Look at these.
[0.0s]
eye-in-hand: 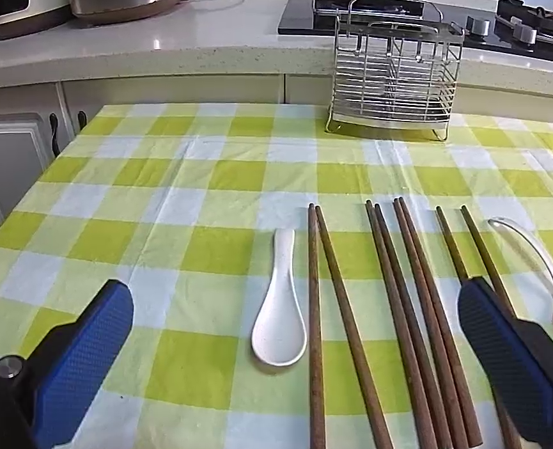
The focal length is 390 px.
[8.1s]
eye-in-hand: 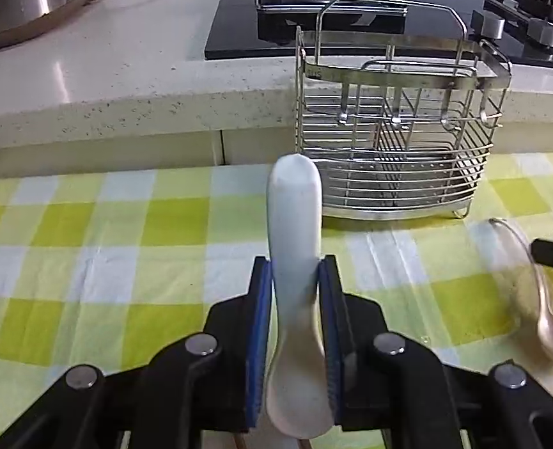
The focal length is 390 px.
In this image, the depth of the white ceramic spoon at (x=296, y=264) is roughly 12 cm.
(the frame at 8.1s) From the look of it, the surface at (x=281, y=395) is 13 cm from the camera.
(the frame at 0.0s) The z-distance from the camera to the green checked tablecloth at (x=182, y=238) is 35 cm.
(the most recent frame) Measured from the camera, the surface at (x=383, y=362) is 8 cm away.
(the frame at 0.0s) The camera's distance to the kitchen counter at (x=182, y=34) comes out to 57 cm.
